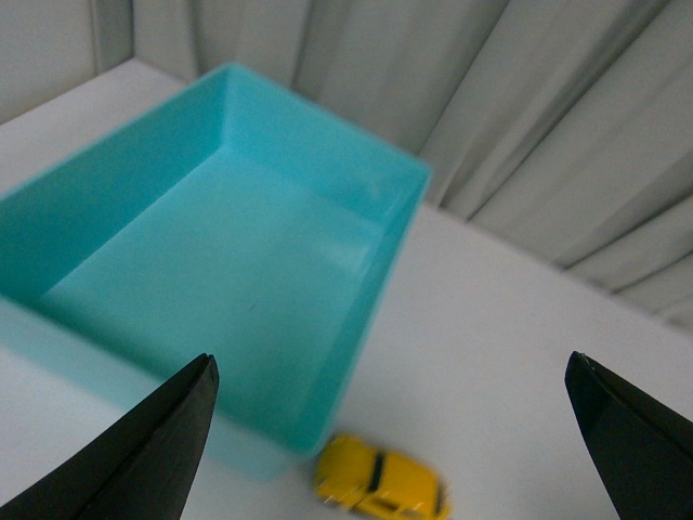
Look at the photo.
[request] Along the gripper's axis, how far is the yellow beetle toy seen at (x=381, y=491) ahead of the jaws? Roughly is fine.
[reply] ~0.09 meters
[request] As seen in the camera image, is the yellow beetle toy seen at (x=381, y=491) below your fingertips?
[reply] yes
